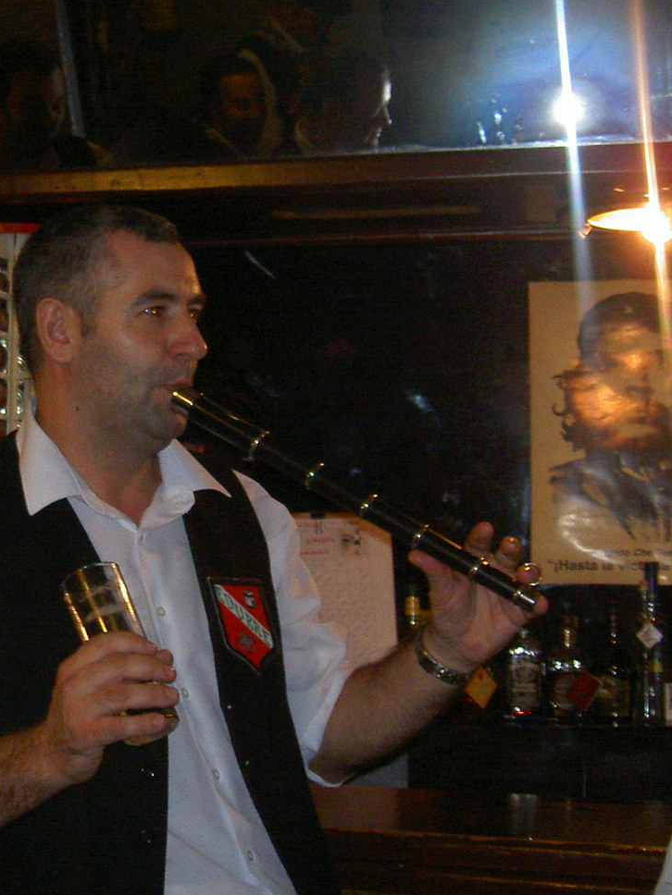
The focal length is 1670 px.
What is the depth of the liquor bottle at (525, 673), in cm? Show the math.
Edges: (525, 627), (523, 719)
Real span ≈ 19.0 cm
Apparent span = √((525 − 523)² + (719 − 627)²) = 92 px
Depth = focal length × real span ÷ apparent span = 1670 × 19.0 ÷ 92 = 344.9 cm
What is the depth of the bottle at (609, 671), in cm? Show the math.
Edges: (615, 607), (607, 720)
Real span ≈ 22.9 cm
Apparent span = √((615 − 607)² + (720 − 607)²) = 113 px
Depth = focal length × real span ÷ apparent span = 1670 × 22.9 ÷ 113 = 338.4 cm
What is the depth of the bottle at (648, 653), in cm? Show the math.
Edges: (650, 562), (650, 724)
Real span ≈ 32.8 cm
Apparent span = 724 − 562 = 162 px
Depth = focal length × real span ÷ apparent span = 1670 × 32.8 ÷ 162 = 338.1 cm
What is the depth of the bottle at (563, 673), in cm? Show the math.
Edges: (569, 614), (561, 719)
Real span ≈ 21.5 cm
Apparent span = √((569 − 561)² + (719 − 614)²) = 105 px
Depth = focal length × real span ÷ apparent span = 1670 × 21.5 ÷ 105 = 342.0 cm
